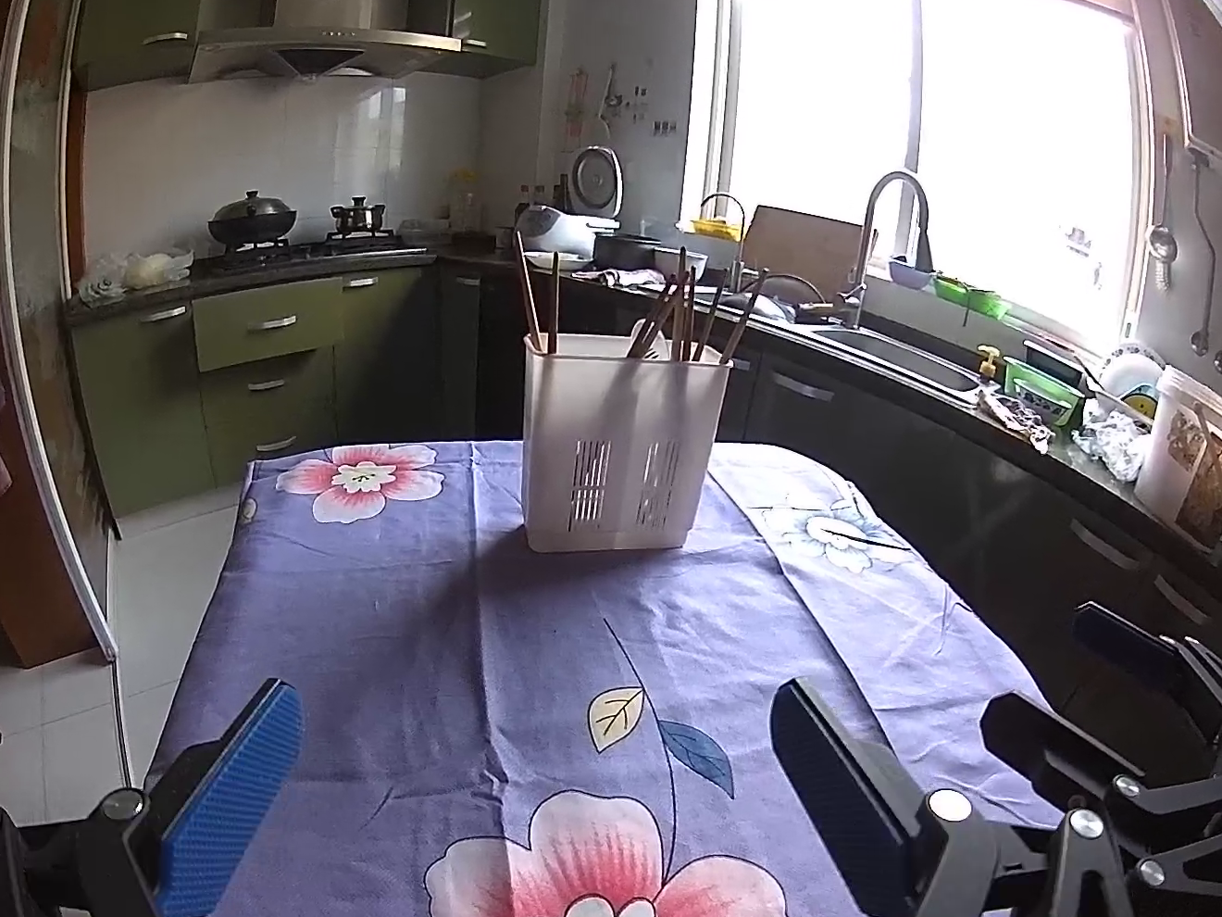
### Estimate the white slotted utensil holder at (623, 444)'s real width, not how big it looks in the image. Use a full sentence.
For the white slotted utensil holder at (623, 444), the width is 5.6 inches.

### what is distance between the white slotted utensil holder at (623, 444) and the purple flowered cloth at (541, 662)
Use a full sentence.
A straight line from the white slotted utensil holder at (623, 444) to the purple flowered cloth at (541, 662) would be 6.4 inches long.

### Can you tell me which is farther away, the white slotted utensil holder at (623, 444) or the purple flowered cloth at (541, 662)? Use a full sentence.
Ranking the white slotted utensil holder at (623, 444) and the purple flowered cloth at (541, 662) by depth, the farther comes out as the white slotted utensil holder.

